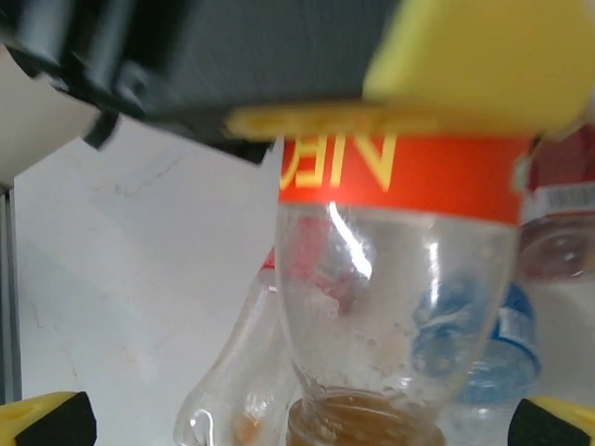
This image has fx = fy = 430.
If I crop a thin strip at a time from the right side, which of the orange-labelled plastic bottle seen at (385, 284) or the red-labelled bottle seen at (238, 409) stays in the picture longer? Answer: the red-labelled bottle
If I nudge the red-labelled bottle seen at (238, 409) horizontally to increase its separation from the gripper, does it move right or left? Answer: left
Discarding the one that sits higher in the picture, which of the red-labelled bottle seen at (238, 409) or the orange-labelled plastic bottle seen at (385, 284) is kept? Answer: the red-labelled bottle
